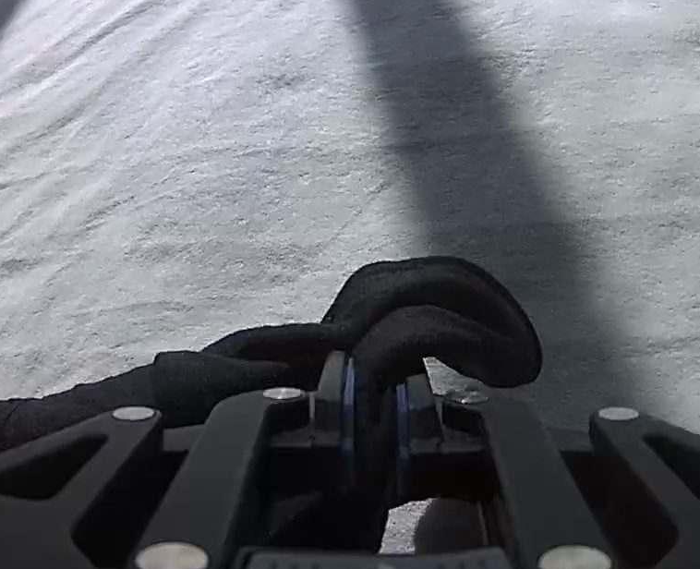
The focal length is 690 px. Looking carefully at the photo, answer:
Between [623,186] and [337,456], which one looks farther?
[623,186]

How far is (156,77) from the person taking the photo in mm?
394

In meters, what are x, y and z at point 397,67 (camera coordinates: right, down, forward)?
(0.025, -0.115, 0.353)

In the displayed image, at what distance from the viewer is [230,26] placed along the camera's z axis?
41.2 cm

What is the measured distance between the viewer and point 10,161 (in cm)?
36.6

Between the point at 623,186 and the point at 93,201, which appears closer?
the point at 623,186

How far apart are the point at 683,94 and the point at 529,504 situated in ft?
0.95

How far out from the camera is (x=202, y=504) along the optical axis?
72mm

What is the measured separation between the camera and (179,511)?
0.231 ft

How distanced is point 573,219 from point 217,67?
22.6 centimetres

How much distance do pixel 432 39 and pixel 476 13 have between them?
0.04 metres

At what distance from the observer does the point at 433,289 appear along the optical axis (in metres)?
0.16

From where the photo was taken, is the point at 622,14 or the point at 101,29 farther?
the point at 101,29

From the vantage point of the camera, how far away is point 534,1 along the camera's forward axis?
1.215 ft

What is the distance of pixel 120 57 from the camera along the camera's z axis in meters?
0.42

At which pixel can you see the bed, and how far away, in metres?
[273, 45], 0.387 metres

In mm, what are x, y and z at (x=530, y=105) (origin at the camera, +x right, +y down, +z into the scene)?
(86, -84, 313)
